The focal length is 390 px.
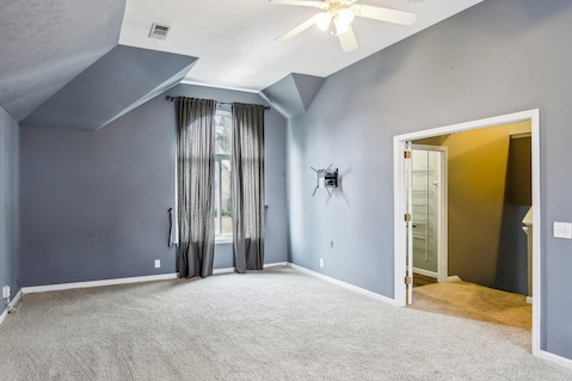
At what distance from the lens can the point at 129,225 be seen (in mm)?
5647

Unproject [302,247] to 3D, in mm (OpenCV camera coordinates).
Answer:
(264, 933, 6419)

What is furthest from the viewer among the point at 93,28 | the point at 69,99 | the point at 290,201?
the point at 290,201

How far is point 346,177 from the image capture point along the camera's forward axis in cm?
533

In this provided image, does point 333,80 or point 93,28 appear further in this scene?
point 333,80

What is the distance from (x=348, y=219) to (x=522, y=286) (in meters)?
2.89

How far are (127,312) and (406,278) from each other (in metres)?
3.18

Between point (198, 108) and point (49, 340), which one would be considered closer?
point (49, 340)

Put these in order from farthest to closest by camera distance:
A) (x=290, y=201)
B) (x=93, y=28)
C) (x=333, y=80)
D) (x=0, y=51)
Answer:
(x=290, y=201)
(x=333, y=80)
(x=93, y=28)
(x=0, y=51)

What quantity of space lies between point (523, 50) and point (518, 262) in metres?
3.80

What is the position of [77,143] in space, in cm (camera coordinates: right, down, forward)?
(-295, -66, 533)

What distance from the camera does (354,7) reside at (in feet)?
9.51

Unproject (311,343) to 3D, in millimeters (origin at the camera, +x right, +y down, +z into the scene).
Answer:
(214, 1337, 3463)

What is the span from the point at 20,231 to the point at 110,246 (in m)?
1.13

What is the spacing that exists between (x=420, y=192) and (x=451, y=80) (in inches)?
112

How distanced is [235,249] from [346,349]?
3242 mm

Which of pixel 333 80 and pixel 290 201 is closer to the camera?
pixel 333 80

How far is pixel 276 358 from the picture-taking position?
3138mm

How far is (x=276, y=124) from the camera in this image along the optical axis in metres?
6.78

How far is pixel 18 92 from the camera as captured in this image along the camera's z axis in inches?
151

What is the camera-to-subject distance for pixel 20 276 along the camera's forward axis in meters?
4.95

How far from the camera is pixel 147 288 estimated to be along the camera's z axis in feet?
17.3

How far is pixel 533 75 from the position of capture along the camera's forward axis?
3.21 meters
